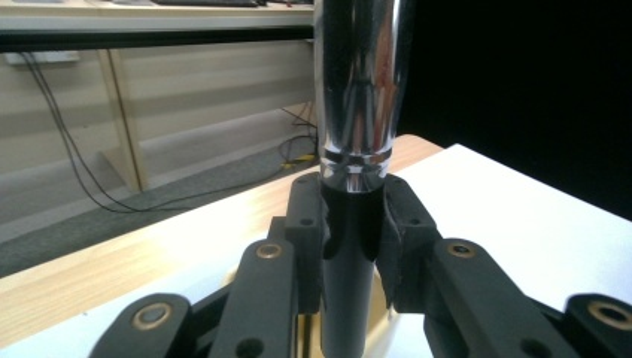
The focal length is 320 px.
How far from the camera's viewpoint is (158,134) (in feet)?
4.399

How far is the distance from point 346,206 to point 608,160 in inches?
39.47

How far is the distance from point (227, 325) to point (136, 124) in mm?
1402

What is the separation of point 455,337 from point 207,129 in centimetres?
165.2

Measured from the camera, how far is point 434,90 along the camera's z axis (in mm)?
1151

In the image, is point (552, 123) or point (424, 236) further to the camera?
point (552, 123)

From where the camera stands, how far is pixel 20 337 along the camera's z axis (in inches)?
10.07

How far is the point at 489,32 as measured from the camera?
93.7 cm

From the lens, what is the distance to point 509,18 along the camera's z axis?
0.882 m

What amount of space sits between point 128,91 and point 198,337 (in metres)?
1.349

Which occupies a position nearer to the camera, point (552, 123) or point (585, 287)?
point (585, 287)

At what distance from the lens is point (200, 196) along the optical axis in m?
1.461

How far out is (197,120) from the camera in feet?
4.692

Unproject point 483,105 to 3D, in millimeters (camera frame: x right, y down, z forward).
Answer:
(524, -232, 1011)

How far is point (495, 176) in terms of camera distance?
518 mm

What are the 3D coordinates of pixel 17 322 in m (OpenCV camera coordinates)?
(-0.246, 0.118, 0.265)

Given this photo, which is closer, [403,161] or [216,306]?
[216,306]
